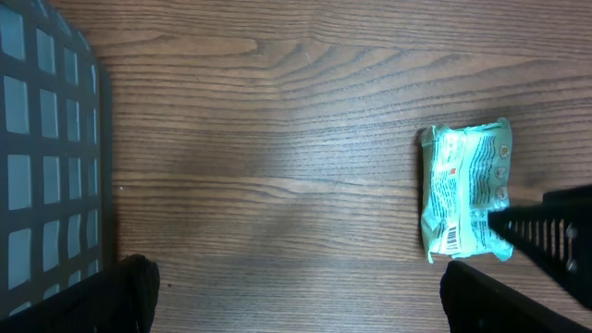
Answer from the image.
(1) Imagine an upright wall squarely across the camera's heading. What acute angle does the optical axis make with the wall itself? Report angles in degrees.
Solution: 3
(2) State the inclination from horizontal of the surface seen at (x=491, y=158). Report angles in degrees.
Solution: 6
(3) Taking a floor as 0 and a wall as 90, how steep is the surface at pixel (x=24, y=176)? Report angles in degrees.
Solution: 84
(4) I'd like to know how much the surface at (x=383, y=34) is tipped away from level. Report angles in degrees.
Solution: 0
